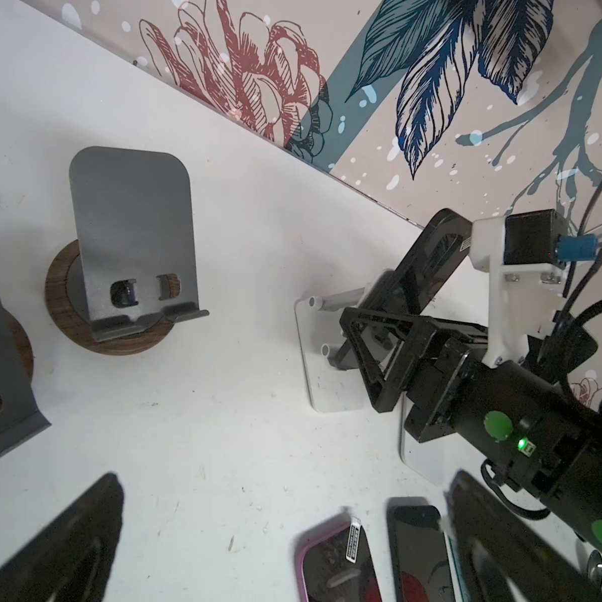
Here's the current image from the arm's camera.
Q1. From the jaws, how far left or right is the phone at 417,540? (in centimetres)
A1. Right 13 centimetres

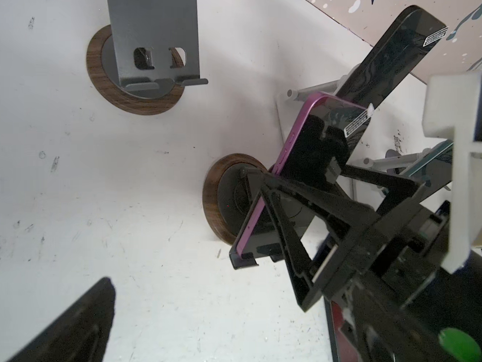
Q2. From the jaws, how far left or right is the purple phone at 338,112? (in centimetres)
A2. Right 8 centimetres

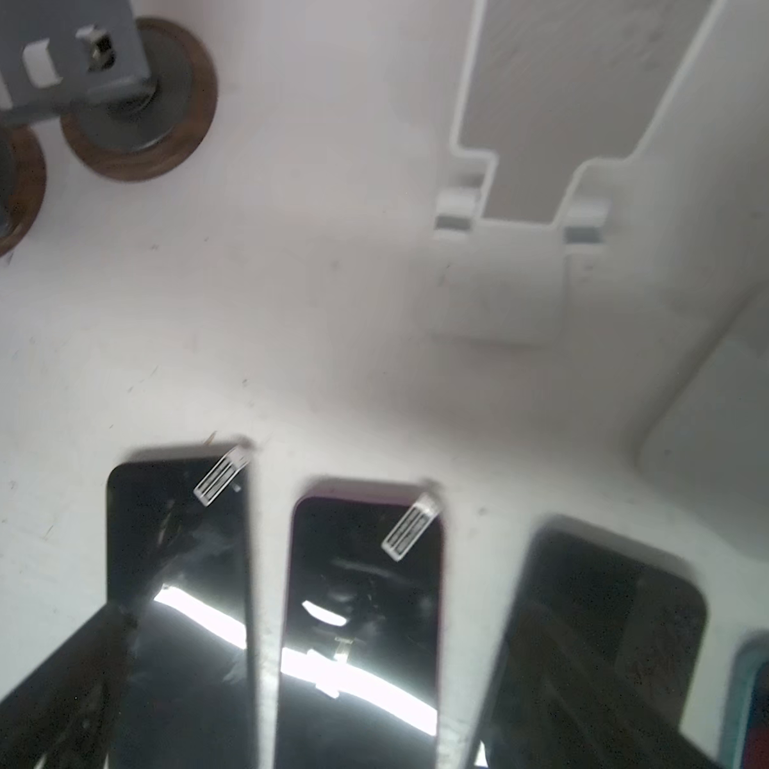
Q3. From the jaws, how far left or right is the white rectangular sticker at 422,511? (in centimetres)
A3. Right 4 centimetres

